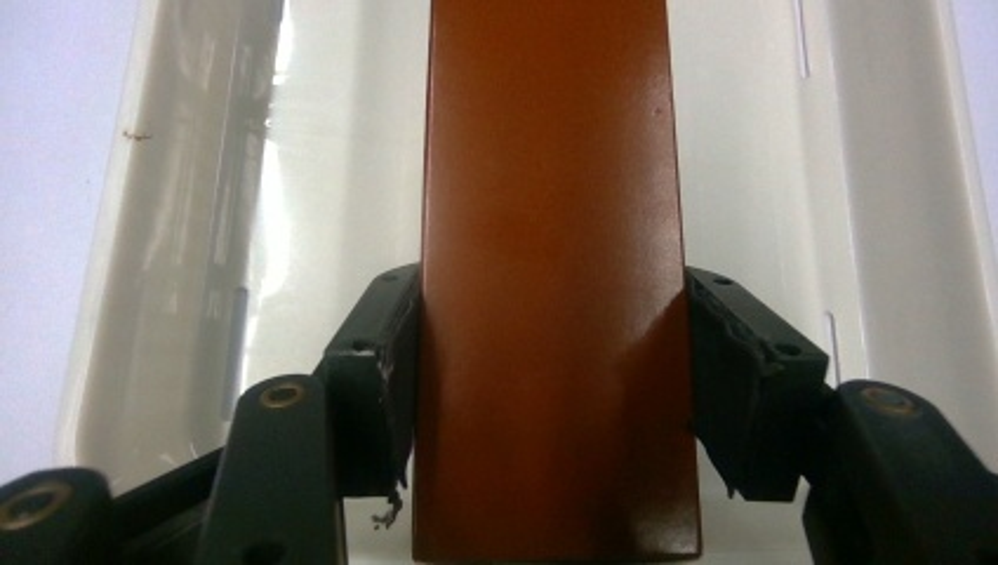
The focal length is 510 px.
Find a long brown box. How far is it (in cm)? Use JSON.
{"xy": [556, 457], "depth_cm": 7.6}
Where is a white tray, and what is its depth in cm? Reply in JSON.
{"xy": [264, 191], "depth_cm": 14.5}
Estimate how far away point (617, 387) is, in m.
0.078
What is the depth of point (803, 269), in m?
0.159
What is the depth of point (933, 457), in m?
0.053
